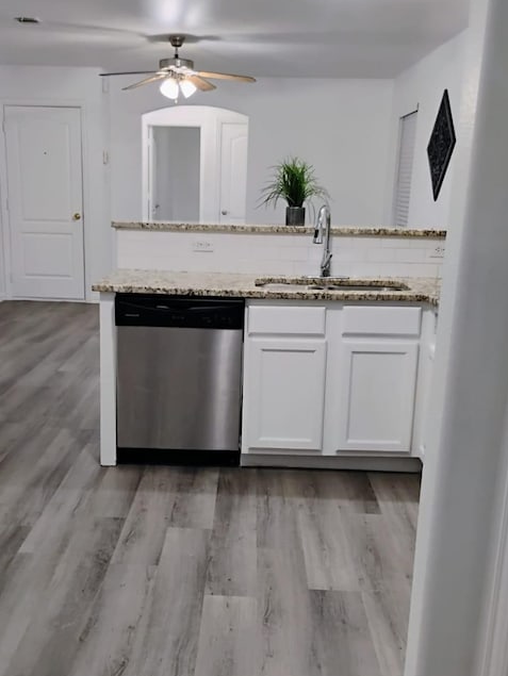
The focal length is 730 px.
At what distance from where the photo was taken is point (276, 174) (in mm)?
7971

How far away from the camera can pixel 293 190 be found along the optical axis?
404 centimetres

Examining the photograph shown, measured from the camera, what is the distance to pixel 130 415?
344 centimetres

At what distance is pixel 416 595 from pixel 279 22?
184 inches

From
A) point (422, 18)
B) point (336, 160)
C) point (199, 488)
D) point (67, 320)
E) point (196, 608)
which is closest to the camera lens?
point (196, 608)

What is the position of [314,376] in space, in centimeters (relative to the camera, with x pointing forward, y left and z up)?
(339, -28, -18)

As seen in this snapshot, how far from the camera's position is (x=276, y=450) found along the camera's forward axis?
11.4 feet

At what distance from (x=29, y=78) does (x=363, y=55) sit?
3260mm

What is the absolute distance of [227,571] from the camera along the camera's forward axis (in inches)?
101

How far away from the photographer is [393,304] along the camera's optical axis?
10.9 ft

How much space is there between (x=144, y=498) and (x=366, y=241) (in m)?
1.77

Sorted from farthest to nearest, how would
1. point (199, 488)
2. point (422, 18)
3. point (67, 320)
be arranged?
1. point (67, 320)
2. point (422, 18)
3. point (199, 488)

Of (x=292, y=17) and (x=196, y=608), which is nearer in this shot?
(x=196, y=608)

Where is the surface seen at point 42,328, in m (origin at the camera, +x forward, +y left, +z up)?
(6.39, 1.87, 0.08)

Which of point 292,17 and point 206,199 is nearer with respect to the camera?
point 292,17

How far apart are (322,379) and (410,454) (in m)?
0.57

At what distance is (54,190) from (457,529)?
6.99 meters

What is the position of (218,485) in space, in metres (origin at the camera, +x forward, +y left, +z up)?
(3.33, 0.16, -0.68)

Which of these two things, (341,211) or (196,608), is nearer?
(196,608)

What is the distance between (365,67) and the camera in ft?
23.0

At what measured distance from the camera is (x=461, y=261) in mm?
1097

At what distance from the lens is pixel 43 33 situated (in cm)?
565

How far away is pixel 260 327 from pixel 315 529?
0.94 meters
